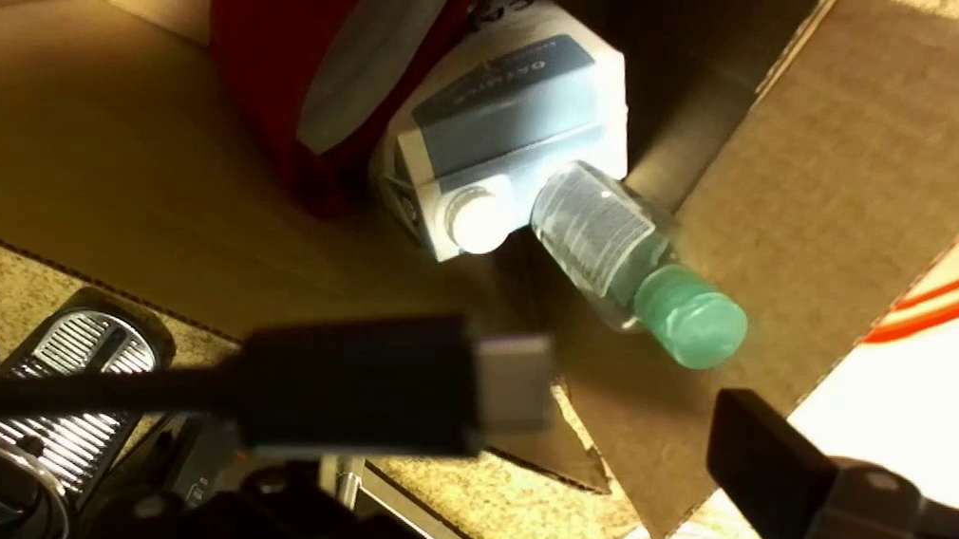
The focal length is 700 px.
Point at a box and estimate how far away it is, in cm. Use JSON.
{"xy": [32, 117], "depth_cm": 26.1}
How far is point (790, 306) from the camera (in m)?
0.198
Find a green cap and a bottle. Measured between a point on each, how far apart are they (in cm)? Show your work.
Green cap: pixel (686, 311), depth ≈ 19.9 cm
Bottle: pixel (602, 231), depth ≈ 24.1 cm
Gap across the image ≈ 3.2 cm
Depth gap = 24.1 - 19.9 = 4.2 cm
Total distance = √(gap across the image² + depth gap²) = √(3.2² + 4.2²) = 5.3 cm
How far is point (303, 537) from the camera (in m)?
0.099
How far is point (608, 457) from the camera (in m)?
0.249
